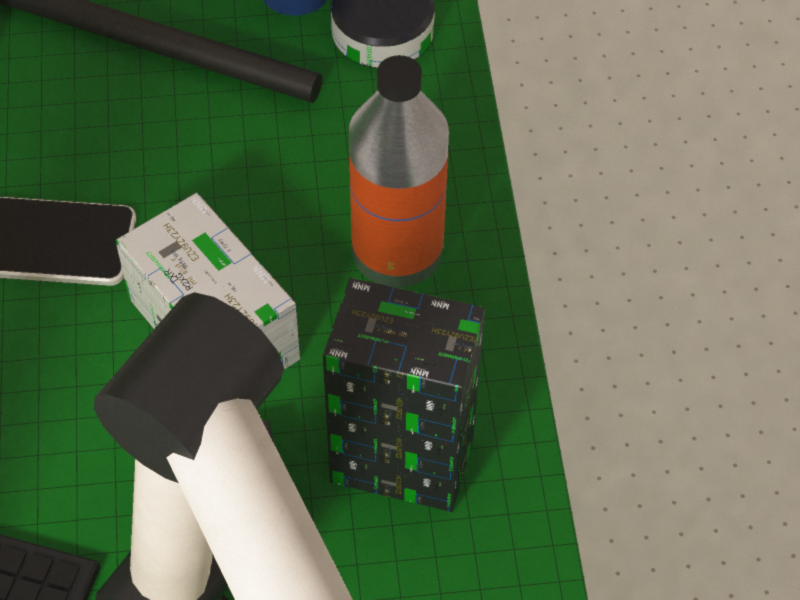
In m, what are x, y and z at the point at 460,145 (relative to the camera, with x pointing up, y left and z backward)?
(0.123, -0.048, -1.360)

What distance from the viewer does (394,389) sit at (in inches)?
41.82

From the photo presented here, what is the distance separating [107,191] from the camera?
1332mm

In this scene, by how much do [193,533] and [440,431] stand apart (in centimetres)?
24.4

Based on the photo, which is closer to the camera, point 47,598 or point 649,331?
point 47,598

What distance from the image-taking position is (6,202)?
131.5cm

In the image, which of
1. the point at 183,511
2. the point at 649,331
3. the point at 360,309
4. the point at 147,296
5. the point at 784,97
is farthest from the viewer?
the point at 784,97

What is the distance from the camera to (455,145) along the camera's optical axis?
136.0 centimetres

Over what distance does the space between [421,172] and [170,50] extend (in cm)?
31.8

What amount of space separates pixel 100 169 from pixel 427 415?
408mm

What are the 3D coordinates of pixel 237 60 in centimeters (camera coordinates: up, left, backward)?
(19.3, 13.1, -137.7)

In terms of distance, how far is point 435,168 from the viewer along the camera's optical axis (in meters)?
1.18

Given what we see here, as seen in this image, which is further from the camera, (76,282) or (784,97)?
(784,97)

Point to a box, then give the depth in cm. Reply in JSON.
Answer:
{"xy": [401, 392], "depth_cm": 106.3}

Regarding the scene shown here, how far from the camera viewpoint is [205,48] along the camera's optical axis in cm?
138.3

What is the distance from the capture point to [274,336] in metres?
1.20

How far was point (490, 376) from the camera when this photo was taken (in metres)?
1.24

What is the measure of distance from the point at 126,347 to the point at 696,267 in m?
1.00
